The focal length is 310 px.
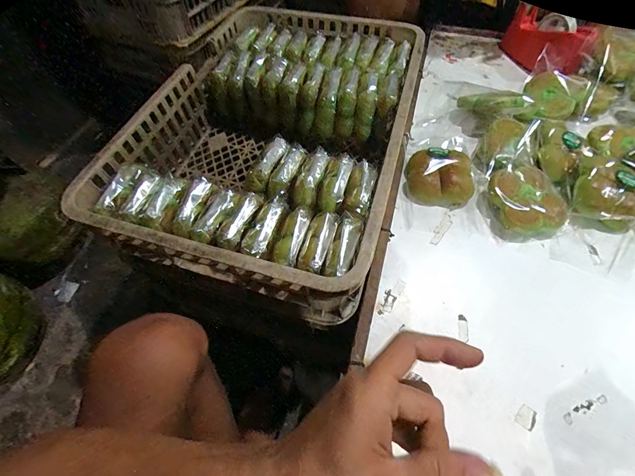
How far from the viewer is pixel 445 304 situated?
46.0cm

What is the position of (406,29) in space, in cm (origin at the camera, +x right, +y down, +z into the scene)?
(18.2, -42.8, 64.0)

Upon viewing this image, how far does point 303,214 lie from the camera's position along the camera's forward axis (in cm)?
42.9

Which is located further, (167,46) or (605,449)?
(167,46)

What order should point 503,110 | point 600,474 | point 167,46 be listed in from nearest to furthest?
point 600,474 < point 503,110 < point 167,46

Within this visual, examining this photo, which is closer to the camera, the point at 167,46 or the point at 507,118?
the point at 507,118

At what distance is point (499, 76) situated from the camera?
762mm

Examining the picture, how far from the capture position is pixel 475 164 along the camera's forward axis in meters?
0.583

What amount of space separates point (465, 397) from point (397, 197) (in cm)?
31.8

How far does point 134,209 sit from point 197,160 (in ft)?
0.756

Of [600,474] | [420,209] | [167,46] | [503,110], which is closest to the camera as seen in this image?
[600,474]

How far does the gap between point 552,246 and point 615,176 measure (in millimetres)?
149

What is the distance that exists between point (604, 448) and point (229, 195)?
55.8 cm

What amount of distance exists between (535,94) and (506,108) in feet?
0.294

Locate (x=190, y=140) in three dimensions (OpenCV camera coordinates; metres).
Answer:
(-0.253, -0.194, 0.619)

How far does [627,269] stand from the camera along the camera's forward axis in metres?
0.481

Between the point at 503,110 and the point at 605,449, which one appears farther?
the point at 503,110

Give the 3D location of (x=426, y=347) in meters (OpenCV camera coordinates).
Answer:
(0.065, 0.064, 0.187)

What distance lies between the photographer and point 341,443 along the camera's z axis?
0.536 feet

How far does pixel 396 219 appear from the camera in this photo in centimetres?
52.7

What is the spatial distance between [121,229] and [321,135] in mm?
400

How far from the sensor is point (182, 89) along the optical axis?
1.859 feet

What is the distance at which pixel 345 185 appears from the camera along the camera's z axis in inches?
17.70
